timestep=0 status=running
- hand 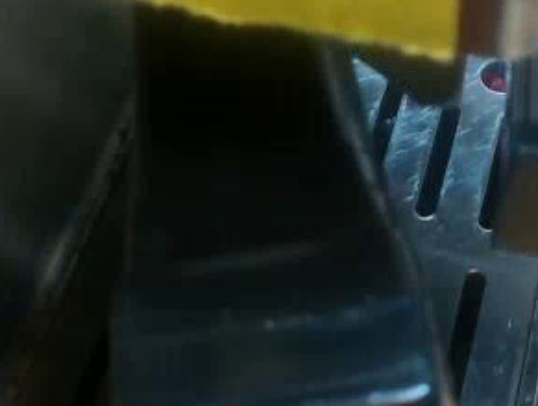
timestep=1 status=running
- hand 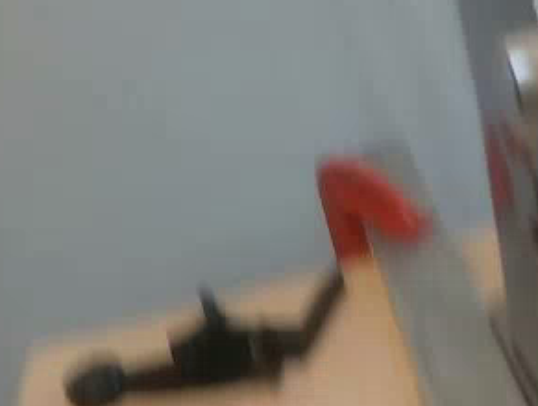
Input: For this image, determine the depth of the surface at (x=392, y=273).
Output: I'd say 75.8 centimeters.
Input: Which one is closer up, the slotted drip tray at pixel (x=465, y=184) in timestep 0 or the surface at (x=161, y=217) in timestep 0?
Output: I'd say the surface at (x=161, y=217) in timestep 0.
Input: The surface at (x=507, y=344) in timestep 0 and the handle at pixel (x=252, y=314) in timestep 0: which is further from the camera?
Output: Looks like the surface at (x=507, y=344) in timestep 0.
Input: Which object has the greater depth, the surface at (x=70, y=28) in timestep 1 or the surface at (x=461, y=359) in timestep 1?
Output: Farther: the surface at (x=70, y=28) in timestep 1
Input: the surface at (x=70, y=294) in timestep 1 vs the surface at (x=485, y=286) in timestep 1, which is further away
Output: I think the surface at (x=70, y=294) in timestep 1.
